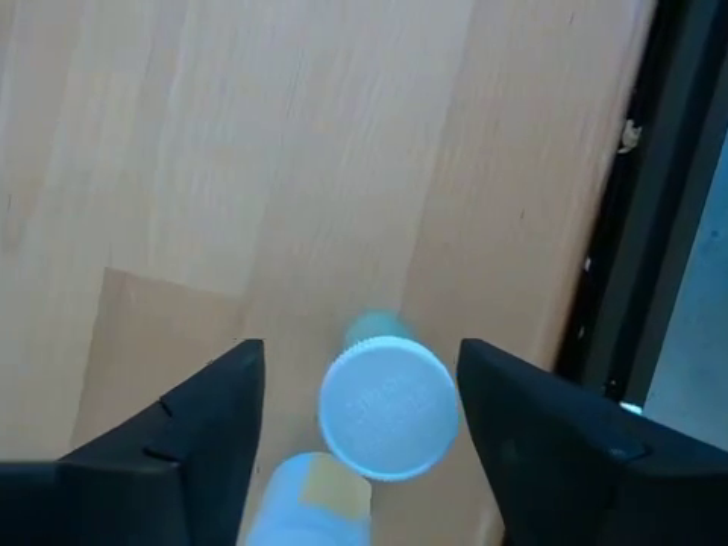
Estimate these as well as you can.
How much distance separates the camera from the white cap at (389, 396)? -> ~0.090 meters
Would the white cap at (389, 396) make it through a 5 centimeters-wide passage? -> yes
